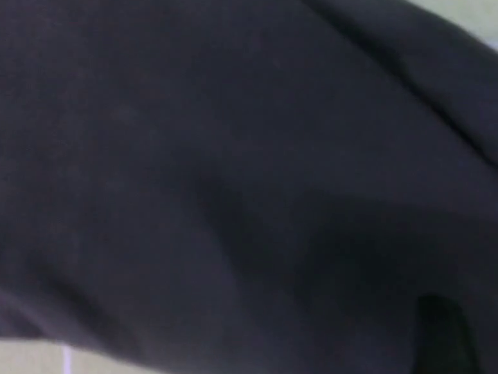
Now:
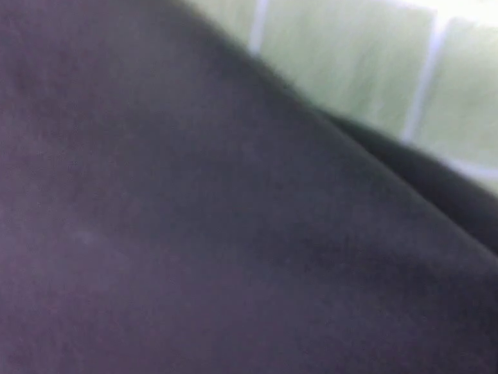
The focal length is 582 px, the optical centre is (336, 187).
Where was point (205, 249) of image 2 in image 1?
[224, 135]
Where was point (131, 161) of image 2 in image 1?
[152, 56]
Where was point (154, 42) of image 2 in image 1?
out of view
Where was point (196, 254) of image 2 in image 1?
[217, 140]
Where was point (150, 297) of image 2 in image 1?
[178, 181]
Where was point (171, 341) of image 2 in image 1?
[199, 221]
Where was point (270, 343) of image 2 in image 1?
[288, 218]
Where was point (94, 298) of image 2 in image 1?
[127, 186]
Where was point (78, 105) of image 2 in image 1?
[100, 5]
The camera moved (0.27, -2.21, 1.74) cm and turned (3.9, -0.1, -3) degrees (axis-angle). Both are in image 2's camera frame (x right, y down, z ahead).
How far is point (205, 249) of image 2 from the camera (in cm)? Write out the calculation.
Same point in image 1: (224, 135)
Lens distortion: small
With the camera's turn undone = (224, 135) rotated by (-3.9, 0.1, 3) degrees = (227, 169)
Parallax in y = 169 - 249 = -80 px
Pixels from centre = 169 - 187 = -18 px
Depth = (focal length * move down - pixels from centre * move ahead) / parallax = (582 * (-2.21) - (-18) * 1.74) / (-80) = (-1286.22 - (-31.32)) / (-80) = -1254.9 / (-80) = 15.7 cm
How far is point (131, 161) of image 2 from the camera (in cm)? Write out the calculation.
Same point in image 1: (152, 56)
Lens distortion: small
With the camera's turn undone = (152, 56) rotated by (-3.9, 0.1, 3) degrees = (162, 88)
Parallax in y = 88 - 161 = -73 px
Pixels from centre = 88 - 187 = -99 px
Depth = (focal length * move down - pixels from centre * move ahead) / parallax = (582 * (-2.21) - (-99) * 1.74) / (-73) = (-1286.22 - (-172.26)) / (-73) = -1113.96 / (-73) = 15.3 cm
